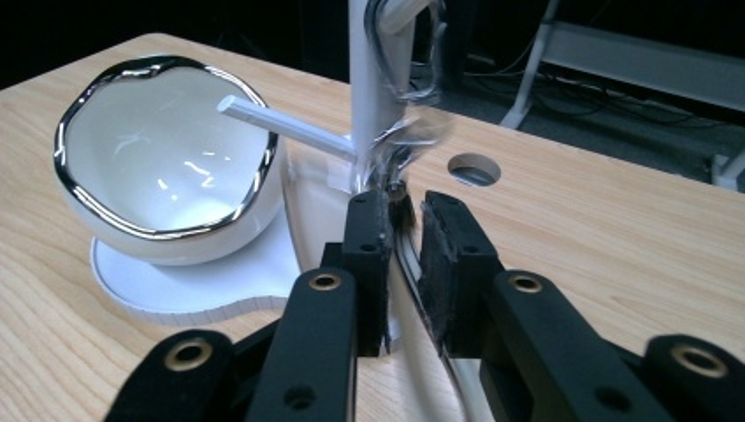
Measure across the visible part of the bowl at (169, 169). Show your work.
Real span: about 12.5 cm
Edges: (168, 57), (168, 264)
Apparent span = 264 - 57 = 207 px
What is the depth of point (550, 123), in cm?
160.0
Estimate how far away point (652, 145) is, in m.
1.503
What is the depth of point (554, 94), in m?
1.773
